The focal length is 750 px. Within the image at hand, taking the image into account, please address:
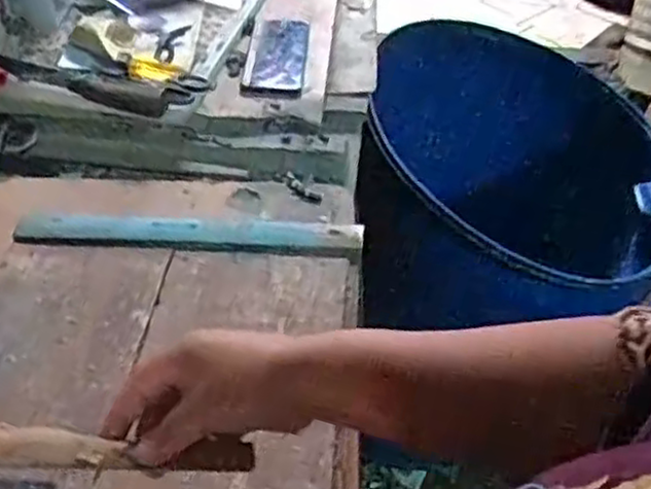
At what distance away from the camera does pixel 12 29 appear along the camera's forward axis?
3.128ft

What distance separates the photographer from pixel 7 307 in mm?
629

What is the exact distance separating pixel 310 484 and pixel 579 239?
0.938 meters

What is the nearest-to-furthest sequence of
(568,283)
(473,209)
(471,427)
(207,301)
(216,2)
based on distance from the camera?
(471,427) → (207,301) → (568,283) → (216,2) → (473,209)

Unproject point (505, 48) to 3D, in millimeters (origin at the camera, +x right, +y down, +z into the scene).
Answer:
(310, -336, 1271)

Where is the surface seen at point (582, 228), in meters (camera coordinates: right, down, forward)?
(0.450, -0.029, 1.302)

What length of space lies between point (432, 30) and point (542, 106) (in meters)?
0.231

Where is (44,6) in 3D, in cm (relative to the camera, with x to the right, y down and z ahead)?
(-36.5, -30.9, 96.4)

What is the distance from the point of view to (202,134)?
0.853 metres

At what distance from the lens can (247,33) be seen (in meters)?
0.994

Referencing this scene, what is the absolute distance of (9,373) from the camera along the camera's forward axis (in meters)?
0.575

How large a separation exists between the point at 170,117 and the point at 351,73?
0.845 feet

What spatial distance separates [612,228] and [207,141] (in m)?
0.772

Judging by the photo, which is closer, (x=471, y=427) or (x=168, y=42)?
(x=471, y=427)

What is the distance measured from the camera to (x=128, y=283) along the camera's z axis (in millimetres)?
638

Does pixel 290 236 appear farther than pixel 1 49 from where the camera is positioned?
No

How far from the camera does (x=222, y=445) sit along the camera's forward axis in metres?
0.417

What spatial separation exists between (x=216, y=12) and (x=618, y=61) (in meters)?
1.641

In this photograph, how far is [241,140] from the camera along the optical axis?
2.789 feet

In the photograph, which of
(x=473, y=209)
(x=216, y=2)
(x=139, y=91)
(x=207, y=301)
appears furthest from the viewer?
(x=473, y=209)

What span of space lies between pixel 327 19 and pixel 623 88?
1333 millimetres

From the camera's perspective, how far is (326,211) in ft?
2.543

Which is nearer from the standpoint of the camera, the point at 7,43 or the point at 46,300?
the point at 46,300
